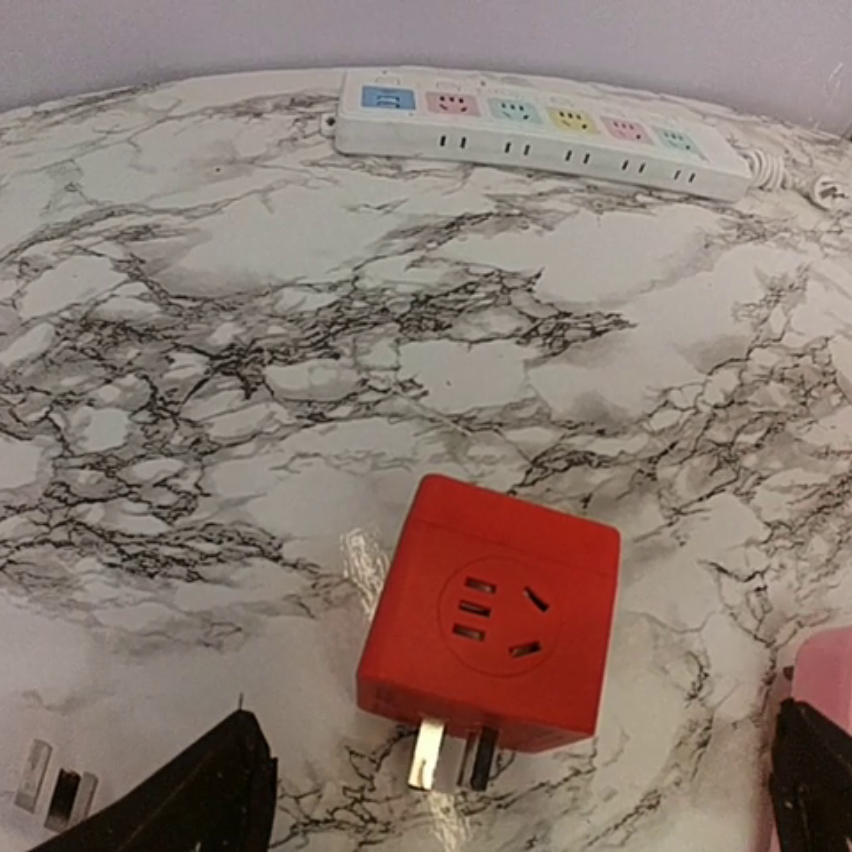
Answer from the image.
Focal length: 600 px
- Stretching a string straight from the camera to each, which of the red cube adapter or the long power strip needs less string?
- the red cube adapter
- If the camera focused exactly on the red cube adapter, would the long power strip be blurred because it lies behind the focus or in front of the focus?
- behind the focus
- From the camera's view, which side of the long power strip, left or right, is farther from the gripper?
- left
